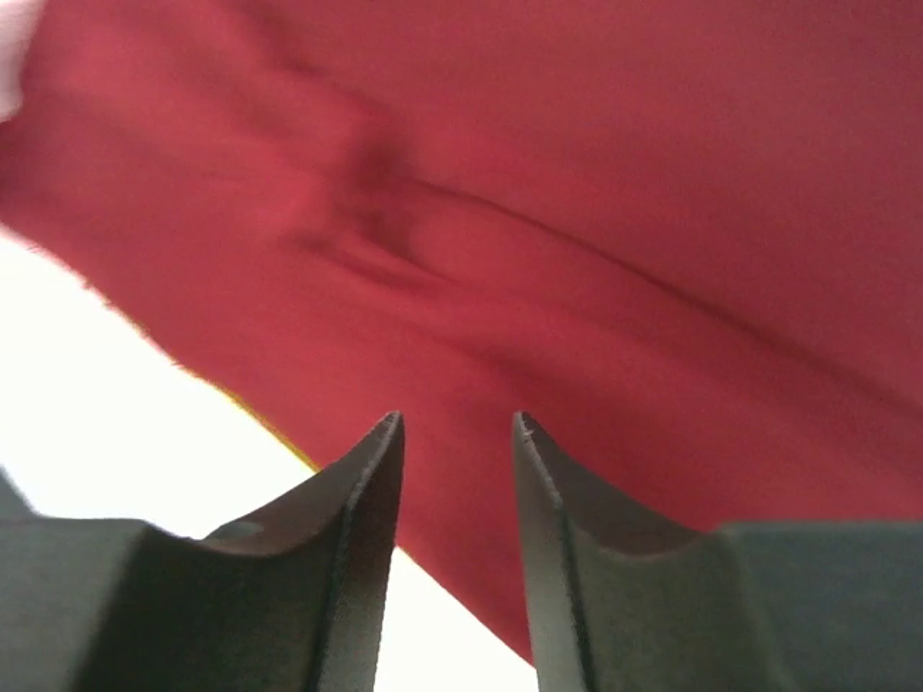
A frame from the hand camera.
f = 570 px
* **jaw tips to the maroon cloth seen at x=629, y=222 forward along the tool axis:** 0.052 metres.
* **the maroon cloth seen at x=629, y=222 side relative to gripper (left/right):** Right.
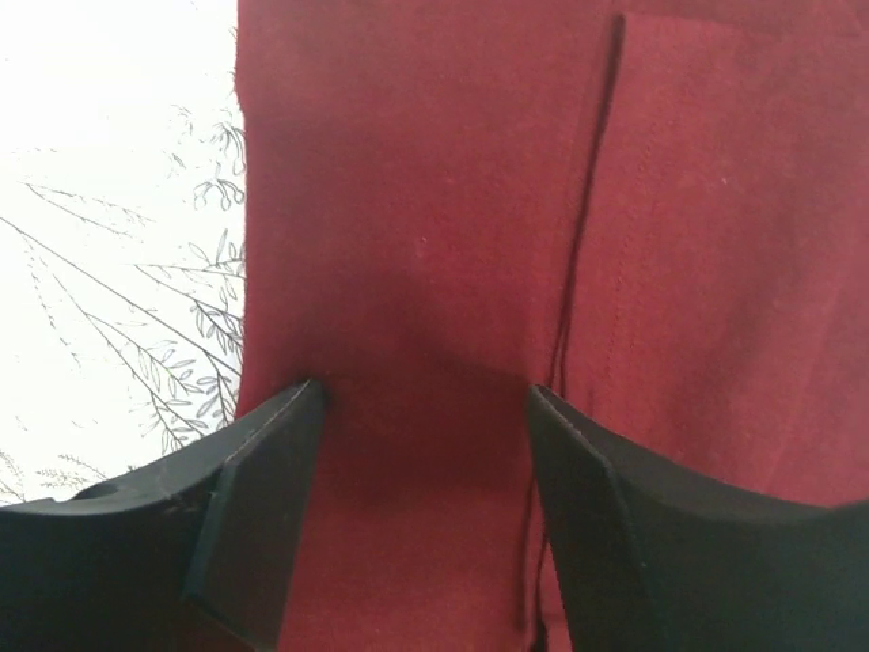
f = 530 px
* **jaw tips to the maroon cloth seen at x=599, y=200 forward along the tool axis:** 0.042 metres.
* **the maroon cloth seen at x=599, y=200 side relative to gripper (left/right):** Right.
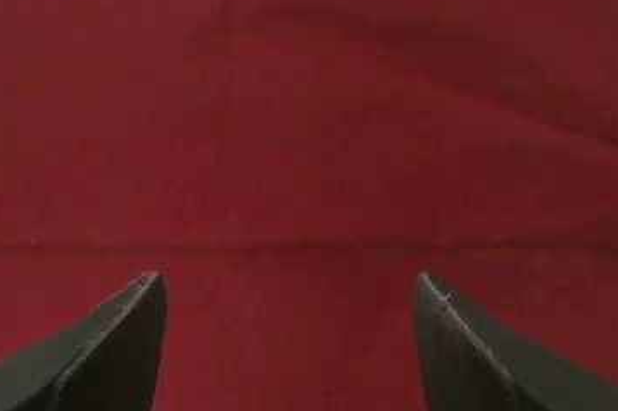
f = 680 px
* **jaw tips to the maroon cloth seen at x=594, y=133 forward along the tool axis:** 0.071 metres.
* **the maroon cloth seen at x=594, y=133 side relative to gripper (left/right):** Right.
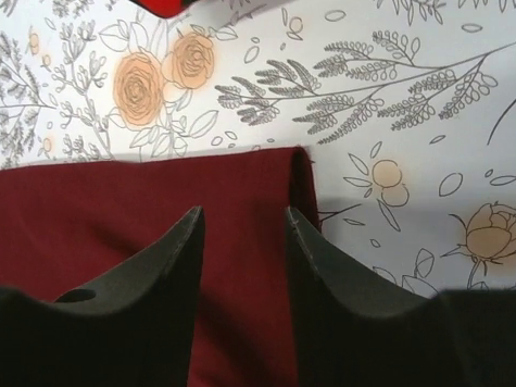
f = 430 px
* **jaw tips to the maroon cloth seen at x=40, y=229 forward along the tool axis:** 0.065 metres.
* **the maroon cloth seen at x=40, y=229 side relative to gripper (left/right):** Left.
